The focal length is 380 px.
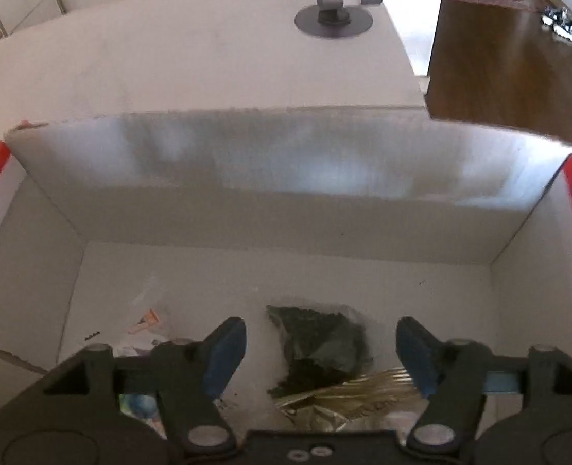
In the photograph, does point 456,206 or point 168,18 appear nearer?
point 456,206

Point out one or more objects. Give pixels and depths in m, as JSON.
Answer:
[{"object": "white box", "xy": [280, 203], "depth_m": 0.189}]

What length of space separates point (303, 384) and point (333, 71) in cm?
26.5

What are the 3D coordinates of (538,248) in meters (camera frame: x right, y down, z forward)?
(0.114, 0.007, 0.147)

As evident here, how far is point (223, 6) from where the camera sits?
1.329 ft

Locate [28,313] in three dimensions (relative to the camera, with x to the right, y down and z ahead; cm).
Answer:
(-15.4, 4.7, 18.7)

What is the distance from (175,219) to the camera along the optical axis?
8.42 inches

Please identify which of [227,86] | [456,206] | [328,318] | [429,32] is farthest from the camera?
[429,32]

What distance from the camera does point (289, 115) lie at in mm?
140

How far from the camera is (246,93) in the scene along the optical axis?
1.033ft

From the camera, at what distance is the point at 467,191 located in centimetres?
15.7

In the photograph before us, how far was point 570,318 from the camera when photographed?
0.368 feet

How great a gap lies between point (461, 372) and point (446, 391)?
0.010 m

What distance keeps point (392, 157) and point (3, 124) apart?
446mm

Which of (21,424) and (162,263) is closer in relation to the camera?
(21,424)

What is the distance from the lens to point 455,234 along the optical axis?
0.188 m

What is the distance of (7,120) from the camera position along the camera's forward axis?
0.357 m

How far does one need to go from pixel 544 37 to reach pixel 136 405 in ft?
7.752
